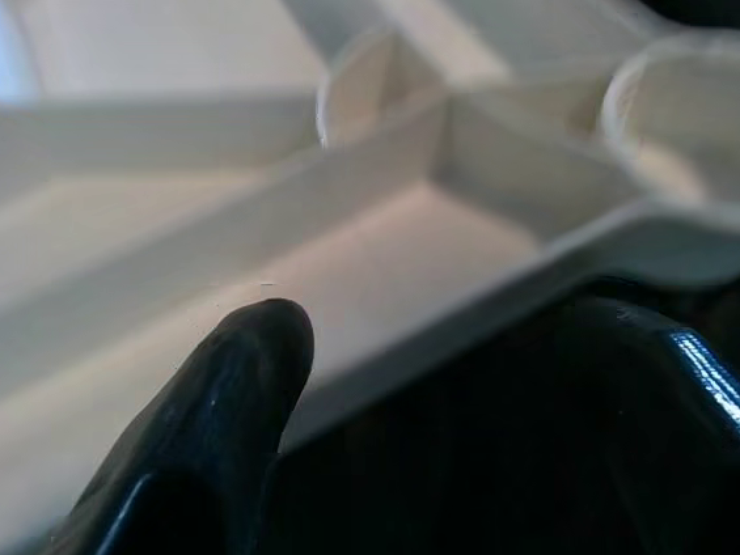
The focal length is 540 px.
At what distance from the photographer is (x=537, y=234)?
0.430 ft

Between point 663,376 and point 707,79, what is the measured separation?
0.300ft

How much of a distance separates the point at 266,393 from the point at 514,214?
0.279 ft

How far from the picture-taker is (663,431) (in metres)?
0.07

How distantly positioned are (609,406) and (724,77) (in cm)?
9.4

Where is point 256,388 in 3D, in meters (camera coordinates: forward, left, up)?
(0.072, 0.015, -0.015)

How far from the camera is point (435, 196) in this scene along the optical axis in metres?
0.14

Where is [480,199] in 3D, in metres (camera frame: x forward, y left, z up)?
(0.139, -0.029, 0.020)

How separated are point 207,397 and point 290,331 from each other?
2.6 cm

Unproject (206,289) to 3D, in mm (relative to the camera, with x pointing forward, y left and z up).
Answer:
(135, 41, -3)

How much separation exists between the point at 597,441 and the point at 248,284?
3.50 inches

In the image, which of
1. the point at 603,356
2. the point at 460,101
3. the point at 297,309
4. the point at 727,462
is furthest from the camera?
the point at 460,101

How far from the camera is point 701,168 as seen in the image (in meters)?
0.13

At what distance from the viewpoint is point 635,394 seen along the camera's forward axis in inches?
2.74

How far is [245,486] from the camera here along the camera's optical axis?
8.3cm

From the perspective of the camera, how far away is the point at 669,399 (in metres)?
0.07

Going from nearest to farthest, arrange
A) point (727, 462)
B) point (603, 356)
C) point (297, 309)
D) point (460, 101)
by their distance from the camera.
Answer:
point (727, 462) < point (603, 356) < point (297, 309) < point (460, 101)

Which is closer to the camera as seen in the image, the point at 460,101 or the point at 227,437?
the point at 227,437

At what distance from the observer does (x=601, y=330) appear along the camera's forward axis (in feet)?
0.27

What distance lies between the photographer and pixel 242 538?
79mm

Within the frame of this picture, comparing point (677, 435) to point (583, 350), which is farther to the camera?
point (583, 350)

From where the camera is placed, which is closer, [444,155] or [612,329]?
[612,329]
